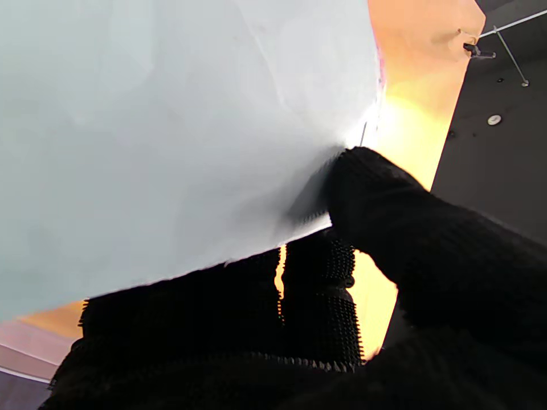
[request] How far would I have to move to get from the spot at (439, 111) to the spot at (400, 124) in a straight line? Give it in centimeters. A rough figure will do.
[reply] Approximately 18 centimeters.
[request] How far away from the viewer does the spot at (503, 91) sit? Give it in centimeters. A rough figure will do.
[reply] Approximately 313 centimeters.
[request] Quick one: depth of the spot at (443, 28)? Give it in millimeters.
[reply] Approximately 925 millimeters.
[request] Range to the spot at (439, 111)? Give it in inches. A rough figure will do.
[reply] Approximately 36 inches.
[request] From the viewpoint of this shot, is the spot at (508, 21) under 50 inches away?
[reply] No.
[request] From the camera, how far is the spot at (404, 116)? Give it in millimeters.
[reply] Approximately 812 millimeters.
